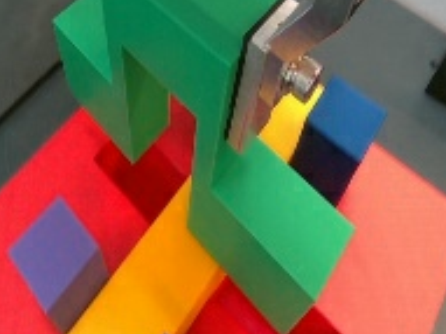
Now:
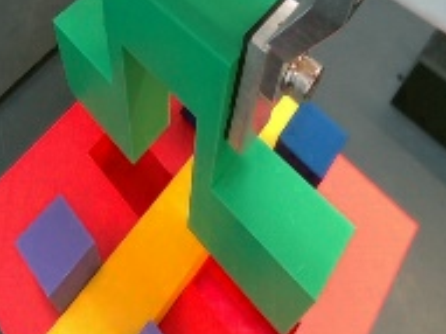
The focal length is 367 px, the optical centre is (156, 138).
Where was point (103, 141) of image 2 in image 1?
[109, 146]
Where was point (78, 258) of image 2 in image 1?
[79, 265]
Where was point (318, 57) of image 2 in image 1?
[340, 50]
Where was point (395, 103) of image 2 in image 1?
[430, 92]
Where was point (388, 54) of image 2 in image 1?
[418, 42]
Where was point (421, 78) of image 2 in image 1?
out of view
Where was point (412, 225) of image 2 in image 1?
out of view
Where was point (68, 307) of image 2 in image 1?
[72, 326]
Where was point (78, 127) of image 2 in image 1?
[83, 133]
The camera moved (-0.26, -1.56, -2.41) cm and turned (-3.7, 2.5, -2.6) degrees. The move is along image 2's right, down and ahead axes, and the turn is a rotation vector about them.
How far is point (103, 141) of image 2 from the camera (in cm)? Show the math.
Same point in image 1: (109, 146)
Lens distortion: small
Without the rotation = (109, 146) rotated by (3.7, -2.5, 2.6) degrees = (93, 120)
Shift in y = 120 − 141 = -21 px
Pixels from centre = 120 − 138 = -18 px
Depth = (focal length × move down − pixels from centre × move ahead) / shift = (367 × (-1.56) − (-18) × (-2.41)) / (-21) = (-572.52 − 43.38) / (-21) = -615.9 / (-21) = 29.3 cm
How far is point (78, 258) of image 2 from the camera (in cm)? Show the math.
Same point in image 1: (79, 265)
Lens distortion: small, but non-square pixels can throw off triangulation
Estimated depth ≈ 18.1 cm
